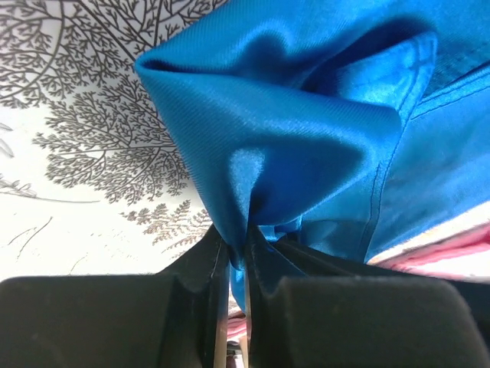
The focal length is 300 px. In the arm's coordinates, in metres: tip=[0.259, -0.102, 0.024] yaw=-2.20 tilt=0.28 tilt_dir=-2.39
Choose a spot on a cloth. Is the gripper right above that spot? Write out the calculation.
Cloth: pixel (327, 122)
Where the gripper would land: (230, 205)
Error right in the image ≈ 0.029 m
Error up in the image ≈ 0.063 m
Image right, in the arm's axes = (cos(yaw), sin(yaw)) = (cos(-2.20), sin(-2.20)) = (-0.589, -0.808)
Image up, in the arm's axes = (-sin(yaw), cos(yaw)) = (0.808, -0.589)
Move = error right * image right + error up * image up = 0.029 * (-0.589, -0.808) + 0.063 * (0.808, -0.589) = (0.034, -0.061) m
Target = tip + move = (0.259, -0.102) + (0.034, -0.061) = (0.293, -0.163) m
Distance to move = sqrt(0.034^2 + (-0.061)^2) = 0.070 m
Lined up (within 0.02 m)? 0.070 >= 0.02, so no
